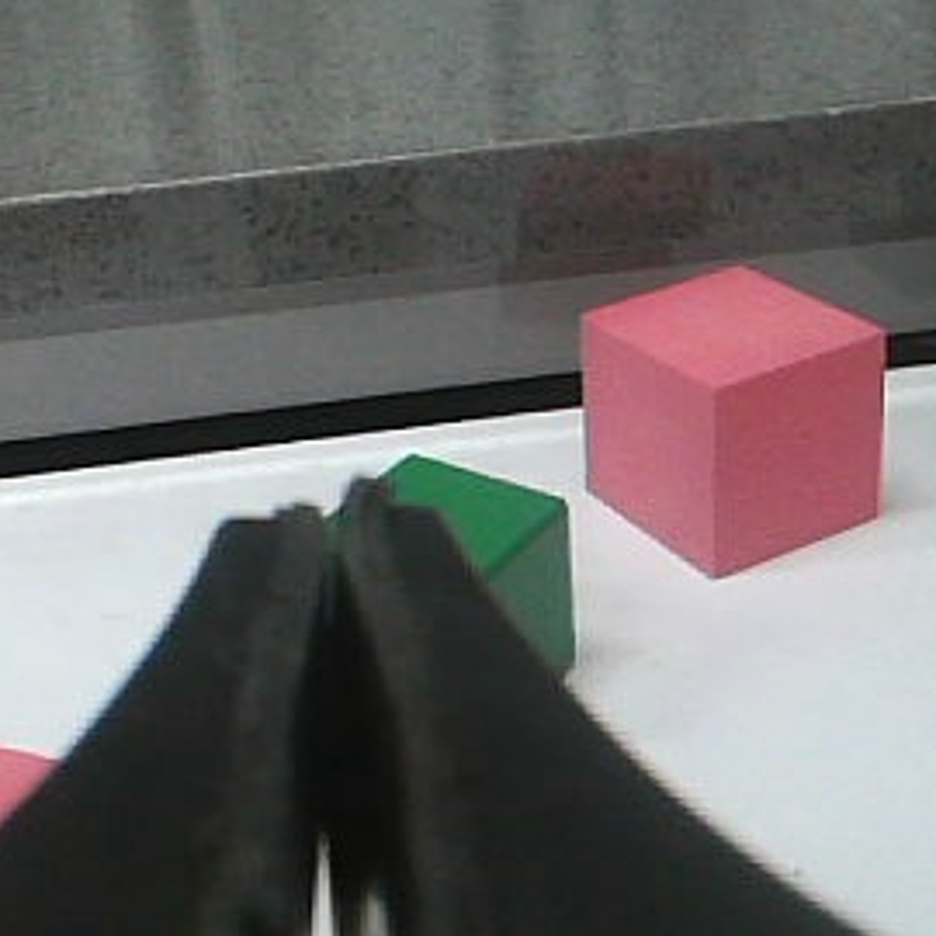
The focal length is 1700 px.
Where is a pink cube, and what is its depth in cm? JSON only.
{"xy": [733, 390], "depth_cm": 45.2}
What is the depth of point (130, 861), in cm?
7.3
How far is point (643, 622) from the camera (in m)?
0.46
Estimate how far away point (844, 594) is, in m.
0.46
